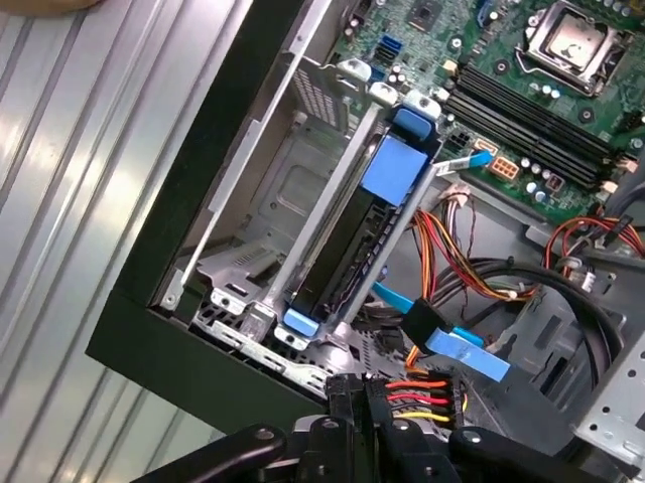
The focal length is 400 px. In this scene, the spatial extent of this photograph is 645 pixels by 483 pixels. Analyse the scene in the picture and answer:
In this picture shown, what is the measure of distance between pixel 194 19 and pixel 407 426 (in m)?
0.363

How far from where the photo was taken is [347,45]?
0.316 metres

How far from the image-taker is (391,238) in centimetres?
19.8

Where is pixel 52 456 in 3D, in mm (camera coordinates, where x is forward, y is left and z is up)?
(394, 269, -210)

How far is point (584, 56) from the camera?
0.987 feet

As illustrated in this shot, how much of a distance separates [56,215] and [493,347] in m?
0.410

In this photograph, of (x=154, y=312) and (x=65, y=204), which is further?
(x=65, y=204)

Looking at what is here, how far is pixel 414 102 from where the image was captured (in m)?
0.179

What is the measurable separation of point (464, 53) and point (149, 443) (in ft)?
1.478

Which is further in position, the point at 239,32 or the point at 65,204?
the point at 65,204

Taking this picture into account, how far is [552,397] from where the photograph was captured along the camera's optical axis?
328 millimetres

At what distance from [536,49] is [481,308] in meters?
0.210

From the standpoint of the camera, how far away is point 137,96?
0.351m

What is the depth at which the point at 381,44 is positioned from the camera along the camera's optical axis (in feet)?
1.019

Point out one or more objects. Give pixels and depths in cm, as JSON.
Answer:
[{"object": "disk", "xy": [348, 247], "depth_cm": 19.4}]

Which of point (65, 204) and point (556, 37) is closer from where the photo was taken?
point (556, 37)

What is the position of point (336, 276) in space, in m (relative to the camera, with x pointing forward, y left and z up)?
(0.196, -0.007, -0.015)

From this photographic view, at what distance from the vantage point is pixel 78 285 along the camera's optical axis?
373 mm
